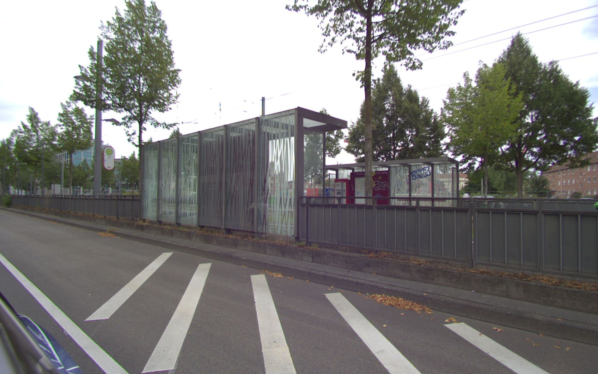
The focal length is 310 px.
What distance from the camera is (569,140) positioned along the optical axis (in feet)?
70.7

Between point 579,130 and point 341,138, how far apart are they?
49.3 ft

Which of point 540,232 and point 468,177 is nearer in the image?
point 540,232

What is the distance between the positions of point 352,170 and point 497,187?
68666 mm

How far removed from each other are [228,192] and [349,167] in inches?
430

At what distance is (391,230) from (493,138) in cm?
1244

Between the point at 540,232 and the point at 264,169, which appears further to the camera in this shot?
the point at 264,169

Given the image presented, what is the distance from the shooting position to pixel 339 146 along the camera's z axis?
67.0 feet

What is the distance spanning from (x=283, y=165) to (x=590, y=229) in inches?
188

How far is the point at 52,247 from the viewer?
27.6ft

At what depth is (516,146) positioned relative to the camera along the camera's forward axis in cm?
2374

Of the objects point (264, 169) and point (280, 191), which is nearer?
point (280, 191)

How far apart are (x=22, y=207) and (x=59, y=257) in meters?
26.1

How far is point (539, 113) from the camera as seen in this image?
20947 millimetres

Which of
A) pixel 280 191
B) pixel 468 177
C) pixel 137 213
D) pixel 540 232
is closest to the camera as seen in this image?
pixel 540 232

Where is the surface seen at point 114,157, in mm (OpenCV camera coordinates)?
(-9560, -1487, 16021)

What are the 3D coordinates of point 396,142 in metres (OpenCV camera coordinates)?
(10.12, -4.50, 32.46)

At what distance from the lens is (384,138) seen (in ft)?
92.6

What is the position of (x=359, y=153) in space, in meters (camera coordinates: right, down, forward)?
(6.07, -3.28, 31.51)

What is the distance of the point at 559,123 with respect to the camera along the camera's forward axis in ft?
72.1

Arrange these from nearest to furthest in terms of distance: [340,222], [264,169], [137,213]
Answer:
[340,222] < [264,169] < [137,213]

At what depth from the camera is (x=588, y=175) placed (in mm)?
77215

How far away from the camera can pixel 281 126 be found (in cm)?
659
